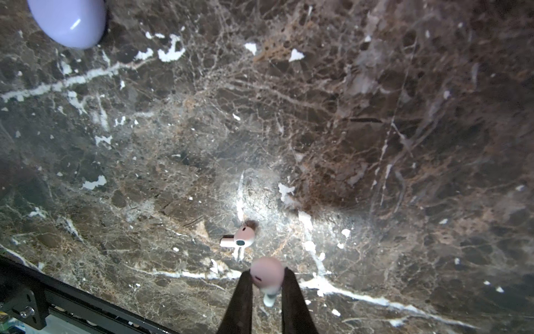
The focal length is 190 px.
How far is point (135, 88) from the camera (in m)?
0.14
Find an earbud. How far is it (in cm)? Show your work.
Location: (266, 273)
Opposite edges: (251, 279), (282, 284)
Apparent size = √((282 − 251)² + (284 − 279)²) = 31 px
Physical size ≈ 1.4 cm
Distance = focal length × physical size / apparent size = 190 × 1.4 / 31 = 8.6 cm
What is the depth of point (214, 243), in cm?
15.9
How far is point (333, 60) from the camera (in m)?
0.11
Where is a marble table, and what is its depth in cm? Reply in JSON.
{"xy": [375, 115], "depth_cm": 10.9}
